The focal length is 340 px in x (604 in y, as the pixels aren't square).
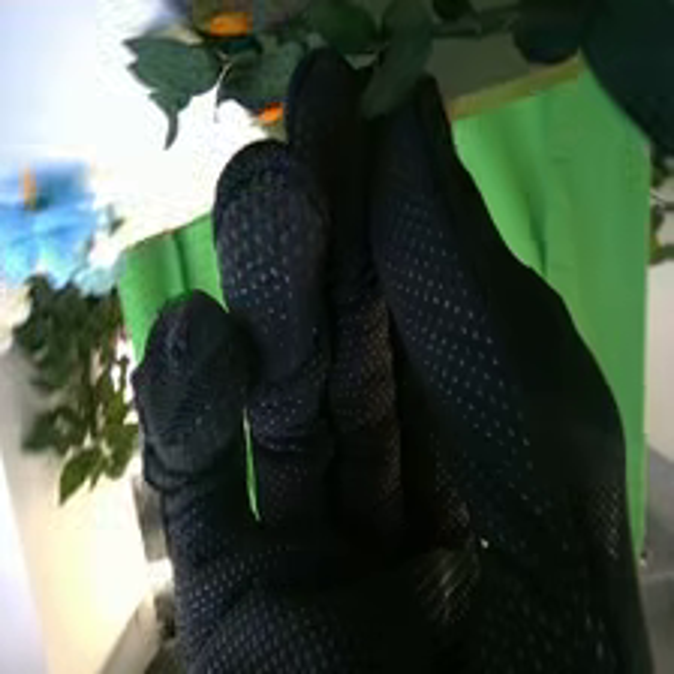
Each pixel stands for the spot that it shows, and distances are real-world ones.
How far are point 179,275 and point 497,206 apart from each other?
3.826ft

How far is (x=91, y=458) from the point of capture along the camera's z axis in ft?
9.609

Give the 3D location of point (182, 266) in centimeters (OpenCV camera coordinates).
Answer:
(-59.1, -14.3, 126.6)

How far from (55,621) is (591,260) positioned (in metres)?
3.679

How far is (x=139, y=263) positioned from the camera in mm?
1247

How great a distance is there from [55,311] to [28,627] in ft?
4.215

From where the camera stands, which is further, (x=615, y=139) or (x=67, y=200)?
(x=615, y=139)

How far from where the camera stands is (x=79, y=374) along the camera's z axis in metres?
2.654

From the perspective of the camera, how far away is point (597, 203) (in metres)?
1.186

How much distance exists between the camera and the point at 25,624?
95.13 inches

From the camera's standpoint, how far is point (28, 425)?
240.8 cm

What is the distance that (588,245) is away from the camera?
47.79 inches

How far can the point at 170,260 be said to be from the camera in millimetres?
1258

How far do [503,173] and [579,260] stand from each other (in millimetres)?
345

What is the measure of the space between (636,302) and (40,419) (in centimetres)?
355.5

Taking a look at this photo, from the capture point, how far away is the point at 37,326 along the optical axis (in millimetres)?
2371

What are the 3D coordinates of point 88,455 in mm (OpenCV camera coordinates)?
(-2168, 589, 2903)

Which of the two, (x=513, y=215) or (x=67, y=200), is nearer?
(x=67, y=200)

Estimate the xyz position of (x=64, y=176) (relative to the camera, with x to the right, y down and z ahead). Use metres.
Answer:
(-0.147, -0.048, 0.180)

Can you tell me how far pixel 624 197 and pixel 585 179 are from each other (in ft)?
0.409
